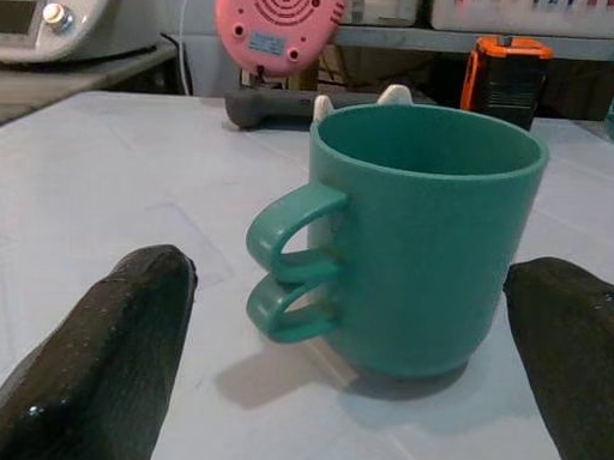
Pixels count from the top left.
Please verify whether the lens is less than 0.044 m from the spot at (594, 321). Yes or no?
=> No.
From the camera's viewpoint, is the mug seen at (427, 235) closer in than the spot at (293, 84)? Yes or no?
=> Yes.
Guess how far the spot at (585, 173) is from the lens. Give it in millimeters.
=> Depth: 426 mm.
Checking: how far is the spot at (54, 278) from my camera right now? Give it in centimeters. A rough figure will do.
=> Looks like 26 cm.
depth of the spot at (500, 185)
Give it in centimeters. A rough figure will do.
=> About 15 cm.
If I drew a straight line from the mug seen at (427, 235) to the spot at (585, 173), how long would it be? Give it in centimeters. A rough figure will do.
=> Best guess: 34 cm.
